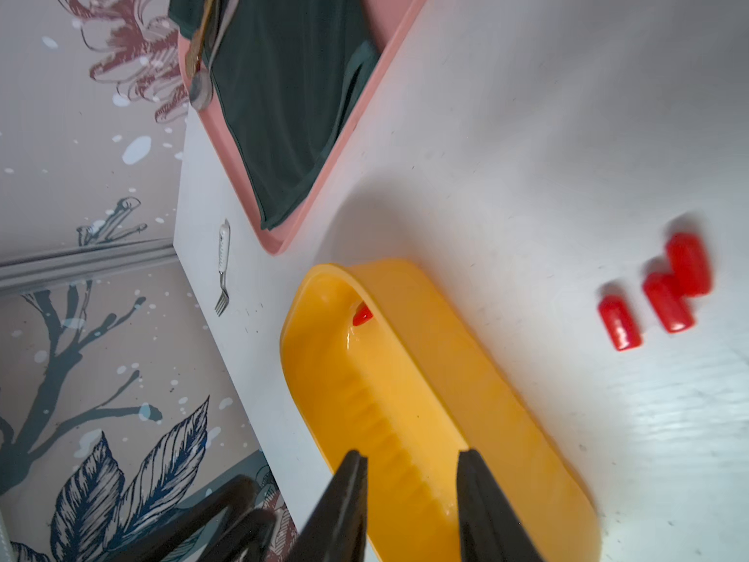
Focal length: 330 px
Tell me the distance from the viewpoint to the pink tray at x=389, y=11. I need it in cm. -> 19.5 centimetres
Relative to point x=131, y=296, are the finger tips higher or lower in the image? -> lower
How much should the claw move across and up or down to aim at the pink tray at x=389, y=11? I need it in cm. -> 1.2 centimetres left / 13.4 centimetres up
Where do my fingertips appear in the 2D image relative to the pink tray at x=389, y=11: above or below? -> below
